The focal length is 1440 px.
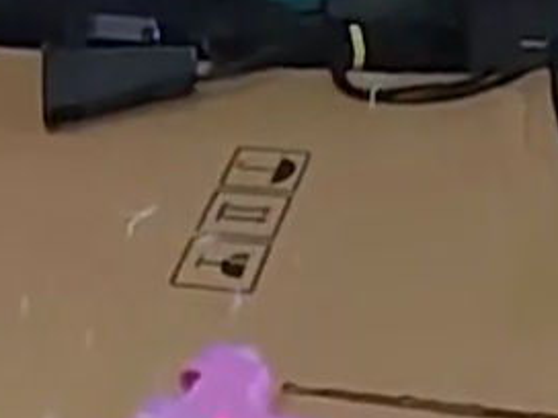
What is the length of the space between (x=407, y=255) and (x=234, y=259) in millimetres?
75

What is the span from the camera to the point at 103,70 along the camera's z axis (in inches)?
27.51

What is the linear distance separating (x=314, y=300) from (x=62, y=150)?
16.6 centimetres

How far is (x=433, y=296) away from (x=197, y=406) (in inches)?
6.09

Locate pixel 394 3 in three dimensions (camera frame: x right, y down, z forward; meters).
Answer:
(0.063, -0.112, 0.780)

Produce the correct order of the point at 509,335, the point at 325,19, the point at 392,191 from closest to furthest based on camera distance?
1. the point at 509,335
2. the point at 392,191
3. the point at 325,19

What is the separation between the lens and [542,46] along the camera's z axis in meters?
0.732

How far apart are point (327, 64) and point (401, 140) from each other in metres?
0.078

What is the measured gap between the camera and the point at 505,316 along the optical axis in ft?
1.919

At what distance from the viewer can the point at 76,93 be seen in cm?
69.8

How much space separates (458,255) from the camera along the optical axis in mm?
620

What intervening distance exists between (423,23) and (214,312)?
9.50 inches

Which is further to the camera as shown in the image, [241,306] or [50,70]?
[50,70]

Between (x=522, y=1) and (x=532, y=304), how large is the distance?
21.5cm

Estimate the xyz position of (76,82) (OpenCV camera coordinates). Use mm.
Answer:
(-99, -62, 696)

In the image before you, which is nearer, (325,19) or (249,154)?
(249,154)

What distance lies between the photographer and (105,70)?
69.9 centimetres

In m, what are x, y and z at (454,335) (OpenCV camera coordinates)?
(0.070, 0.050, 0.587)

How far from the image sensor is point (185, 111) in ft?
2.343

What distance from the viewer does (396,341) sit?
1.921ft

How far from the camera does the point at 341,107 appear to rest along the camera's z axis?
710 mm

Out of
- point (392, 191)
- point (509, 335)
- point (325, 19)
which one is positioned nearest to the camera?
point (509, 335)
